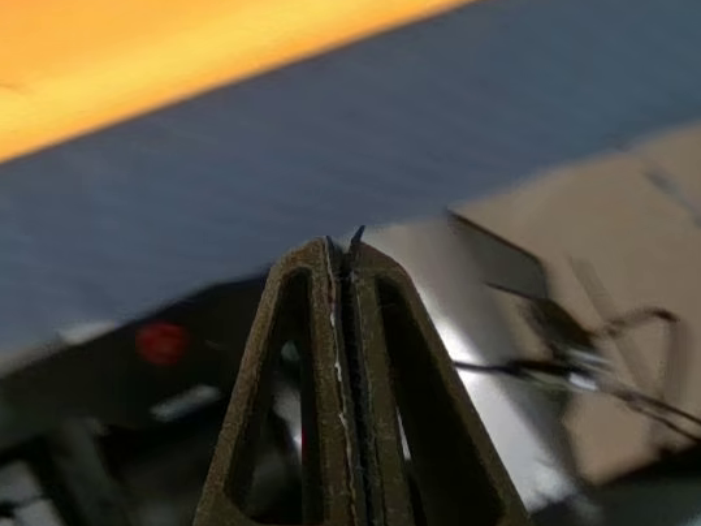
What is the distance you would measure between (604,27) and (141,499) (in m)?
0.488

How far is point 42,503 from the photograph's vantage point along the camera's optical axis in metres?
0.564

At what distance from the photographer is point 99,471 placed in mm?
597

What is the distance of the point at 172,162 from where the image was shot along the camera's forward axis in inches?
7.45

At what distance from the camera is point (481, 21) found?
20.7 cm

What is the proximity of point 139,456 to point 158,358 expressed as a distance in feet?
0.358

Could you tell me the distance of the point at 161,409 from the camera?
54.5 cm

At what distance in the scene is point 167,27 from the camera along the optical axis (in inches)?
6.32

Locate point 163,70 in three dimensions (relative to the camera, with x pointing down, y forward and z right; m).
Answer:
(-0.037, 0.165, -0.037)

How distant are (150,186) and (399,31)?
2.62 inches

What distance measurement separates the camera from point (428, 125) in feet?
0.722

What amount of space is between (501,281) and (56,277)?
0.482 metres

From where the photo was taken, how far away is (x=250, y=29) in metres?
0.169

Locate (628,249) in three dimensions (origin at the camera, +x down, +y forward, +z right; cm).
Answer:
(-1.3, 99.8, 31.1)

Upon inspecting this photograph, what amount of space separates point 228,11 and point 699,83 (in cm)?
16.1

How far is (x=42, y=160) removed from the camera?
0.569 ft

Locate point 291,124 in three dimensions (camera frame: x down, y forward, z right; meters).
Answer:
(-0.032, 0.198, -0.014)

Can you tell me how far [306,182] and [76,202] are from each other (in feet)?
0.190
